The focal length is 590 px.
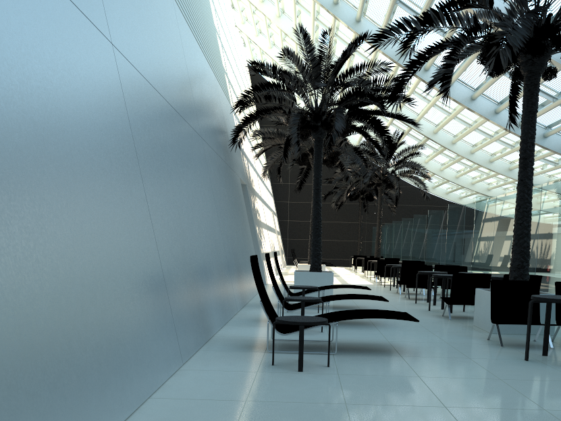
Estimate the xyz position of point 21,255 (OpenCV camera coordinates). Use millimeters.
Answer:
(-1386, 245, 3204)

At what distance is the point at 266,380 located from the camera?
544 cm

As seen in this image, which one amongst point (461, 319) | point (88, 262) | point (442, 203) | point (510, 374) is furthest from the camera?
point (442, 203)

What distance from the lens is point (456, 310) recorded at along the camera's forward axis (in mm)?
12460

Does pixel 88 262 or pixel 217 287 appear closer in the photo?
pixel 88 262

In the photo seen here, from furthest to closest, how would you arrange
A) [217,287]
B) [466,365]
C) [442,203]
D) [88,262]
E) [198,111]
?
[442,203] > [198,111] > [217,287] > [466,365] > [88,262]

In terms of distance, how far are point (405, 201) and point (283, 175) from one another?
8.30 meters

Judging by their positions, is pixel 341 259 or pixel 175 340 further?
pixel 341 259

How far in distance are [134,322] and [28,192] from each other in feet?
5.41

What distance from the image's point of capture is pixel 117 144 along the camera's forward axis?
5597 millimetres

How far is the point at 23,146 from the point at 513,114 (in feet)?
33.6

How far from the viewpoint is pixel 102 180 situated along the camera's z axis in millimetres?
4893

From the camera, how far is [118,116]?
5858mm

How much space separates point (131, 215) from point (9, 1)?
204 centimetres

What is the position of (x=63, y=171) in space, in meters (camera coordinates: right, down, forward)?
(-1.45, -0.25, 4.11)

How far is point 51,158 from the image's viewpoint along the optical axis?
3977mm

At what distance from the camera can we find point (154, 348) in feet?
17.0

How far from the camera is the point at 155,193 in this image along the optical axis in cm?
663

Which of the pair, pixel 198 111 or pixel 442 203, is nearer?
pixel 198 111

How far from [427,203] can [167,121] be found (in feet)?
110

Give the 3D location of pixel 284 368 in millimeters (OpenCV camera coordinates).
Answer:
(38, 1638, 5991)

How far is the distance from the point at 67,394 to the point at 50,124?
5.95 feet

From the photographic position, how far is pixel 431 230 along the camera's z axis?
801 inches
